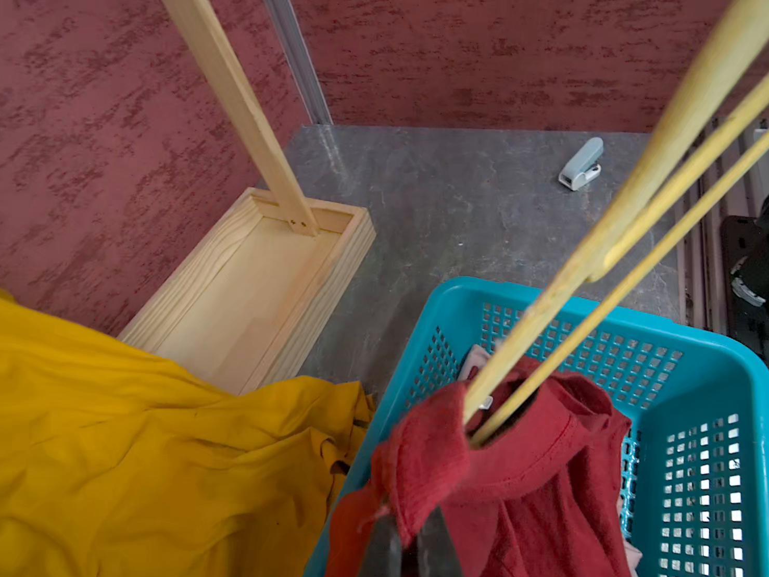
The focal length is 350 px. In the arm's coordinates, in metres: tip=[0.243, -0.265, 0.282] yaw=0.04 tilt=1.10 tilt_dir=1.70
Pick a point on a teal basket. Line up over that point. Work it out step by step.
Teal basket: at (705, 509)
Spot straight below the gripper: (408, 508)
Offset right in the picture ~ 0.175 m
Offset up in the picture ~ 0.023 m
Picture right, in the arm's axes = (cos(yaw), sin(yaw)) = (cos(0.04), sin(0.04)) = (0.999, 0.040)
Picture up, in the arm's axes = (-sin(yaw), cos(yaw)) = (-0.040, 0.999)
Move = offset right * picture right + offset up * picture up = 0.175 * (0.999, 0.040) + 0.023 * (-0.040, 0.999) = (0.174, 0.030) m
New position = tip + move = (0.243, -0.265) + (0.174, 0.030) = (0.417, -0.235) m
Distance to move = sqrt(0.174**2 + 0.030**2) = 0.177 m
Lined up already (within 0.02 m)? 0.177 >= 0.02, so no
